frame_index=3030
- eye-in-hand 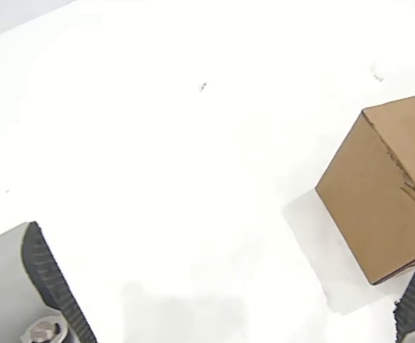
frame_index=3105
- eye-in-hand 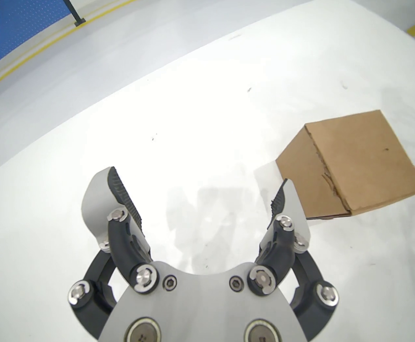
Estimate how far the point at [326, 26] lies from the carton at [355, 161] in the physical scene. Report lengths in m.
0.383
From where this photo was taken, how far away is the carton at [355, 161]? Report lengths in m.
0.122
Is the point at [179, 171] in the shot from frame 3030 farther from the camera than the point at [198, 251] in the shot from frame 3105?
yes
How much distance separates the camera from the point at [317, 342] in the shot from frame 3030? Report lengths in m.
0.198
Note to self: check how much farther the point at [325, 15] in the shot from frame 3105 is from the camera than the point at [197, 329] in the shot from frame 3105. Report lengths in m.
0.283
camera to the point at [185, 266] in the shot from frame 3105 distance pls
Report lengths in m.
0.174
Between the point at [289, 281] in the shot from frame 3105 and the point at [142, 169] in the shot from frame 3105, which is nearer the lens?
point at [289, 281] in the shot from frame 3105
